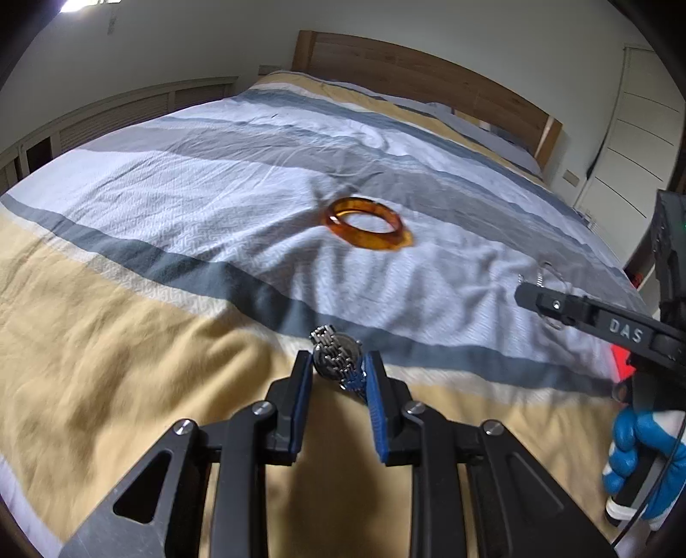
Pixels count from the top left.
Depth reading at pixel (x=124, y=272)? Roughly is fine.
Roughly 14 cm.
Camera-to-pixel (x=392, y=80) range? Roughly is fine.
Roughly 122 cm.
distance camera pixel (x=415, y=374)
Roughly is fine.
Roughly 14 cm.
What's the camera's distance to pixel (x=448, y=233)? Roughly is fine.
Roughly 27 cm.
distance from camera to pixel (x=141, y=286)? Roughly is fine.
Roughly 13 cm.
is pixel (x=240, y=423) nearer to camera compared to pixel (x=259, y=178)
Yes.
